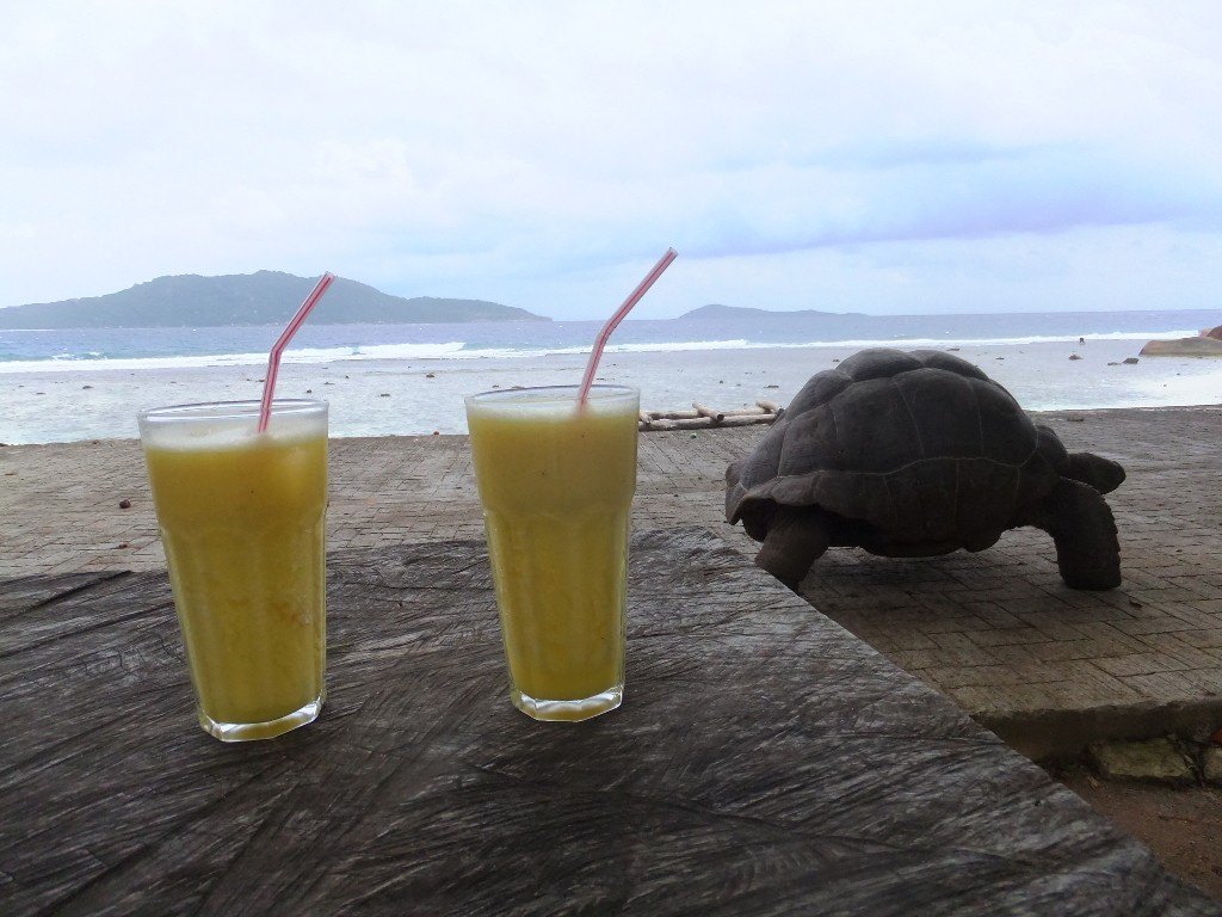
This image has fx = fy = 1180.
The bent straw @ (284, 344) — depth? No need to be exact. ~53 centimetres
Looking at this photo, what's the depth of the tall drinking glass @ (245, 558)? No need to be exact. ~56 centimetres
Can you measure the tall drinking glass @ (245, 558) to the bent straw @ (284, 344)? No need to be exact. ~10 centimetres
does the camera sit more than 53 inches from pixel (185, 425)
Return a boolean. false
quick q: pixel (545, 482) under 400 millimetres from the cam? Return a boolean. false
